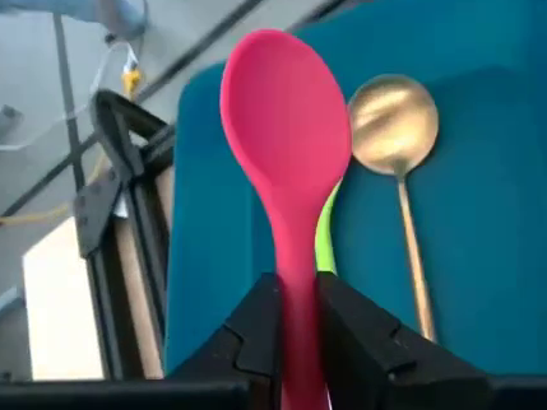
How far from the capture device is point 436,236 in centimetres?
21.6

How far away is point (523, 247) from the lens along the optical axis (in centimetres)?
19.6

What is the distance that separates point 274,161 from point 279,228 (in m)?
0.02

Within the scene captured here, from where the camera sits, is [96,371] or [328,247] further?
[96,371]

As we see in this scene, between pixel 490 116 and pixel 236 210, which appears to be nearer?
pixel 490 116

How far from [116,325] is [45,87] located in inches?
91.68

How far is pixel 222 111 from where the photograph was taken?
0.11 metres

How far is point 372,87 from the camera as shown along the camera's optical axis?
22.1cm

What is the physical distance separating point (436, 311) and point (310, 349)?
0.463ft

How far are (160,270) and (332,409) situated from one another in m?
0.23

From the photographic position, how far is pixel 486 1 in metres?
0.19

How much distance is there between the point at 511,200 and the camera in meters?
0.20

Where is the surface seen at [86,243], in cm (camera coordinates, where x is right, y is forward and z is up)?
(-15.1, 32.4, -3.1)

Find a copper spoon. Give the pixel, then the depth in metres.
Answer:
(393, 127), 0.217 metres

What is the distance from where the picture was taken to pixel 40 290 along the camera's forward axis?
37.3 cm

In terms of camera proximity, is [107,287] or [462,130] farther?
[107,287]

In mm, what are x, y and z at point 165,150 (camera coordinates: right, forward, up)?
(-84, 317, 42)

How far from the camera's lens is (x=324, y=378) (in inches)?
3.51
